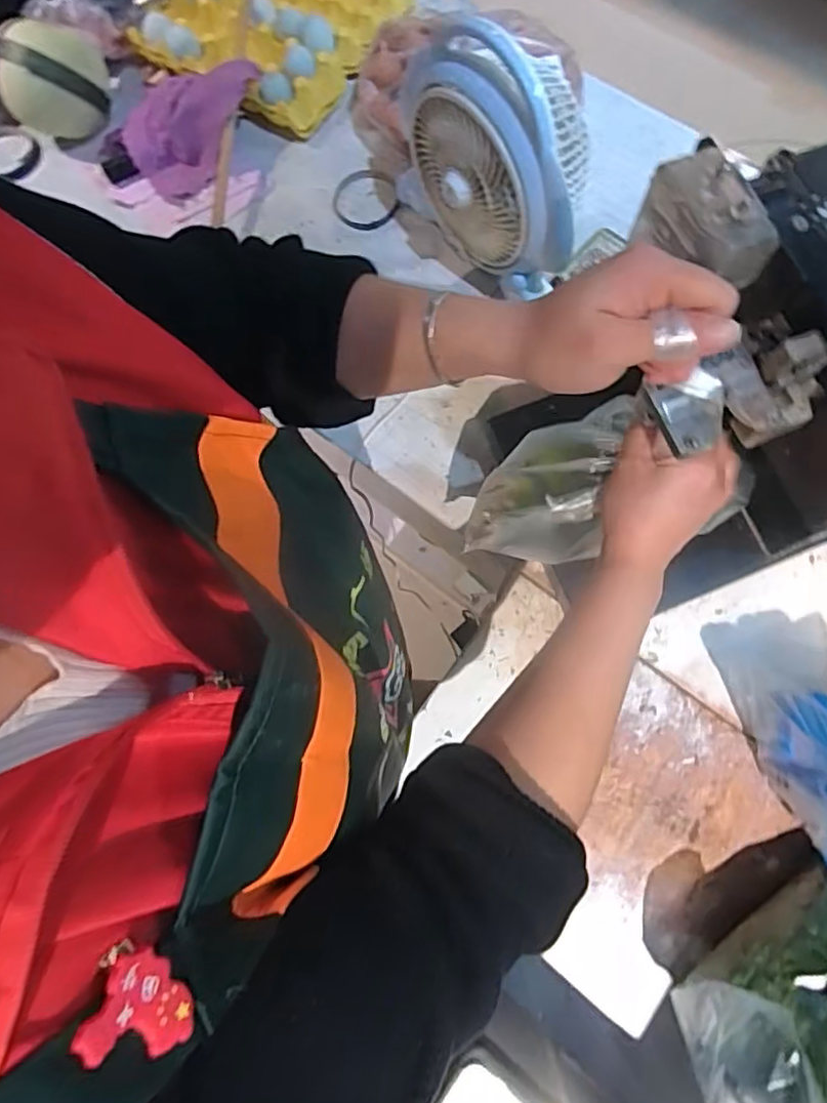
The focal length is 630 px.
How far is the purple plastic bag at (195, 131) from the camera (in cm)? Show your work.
Endpoints: (231, 60), (169, 203)
Physical span: about 20.3 cm
Span in pixels = sqrt((231 - 169)^2 + (203 - 60)^2) = 156 px
Distance = focal length * physical span / span in pixels = 630 * 20.3 / 156 = 82.0 cm
